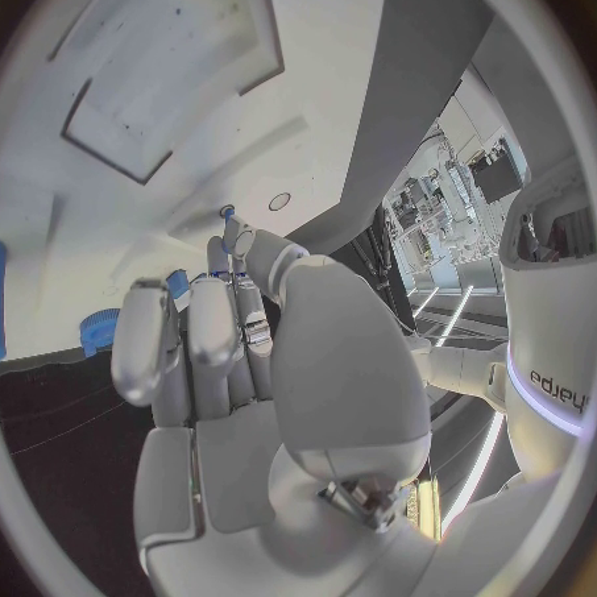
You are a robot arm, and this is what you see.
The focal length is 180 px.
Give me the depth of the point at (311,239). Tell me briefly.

13.3 in.

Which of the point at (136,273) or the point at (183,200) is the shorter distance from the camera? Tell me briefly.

the point at (183,200)

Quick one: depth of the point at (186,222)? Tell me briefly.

About 4.1 in from the camera.

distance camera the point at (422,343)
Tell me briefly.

About 15.9 in.

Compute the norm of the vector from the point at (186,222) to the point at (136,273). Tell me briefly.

About 2.4 in, straight-line.

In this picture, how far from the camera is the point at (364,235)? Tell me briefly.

I'd say 27.0 in.

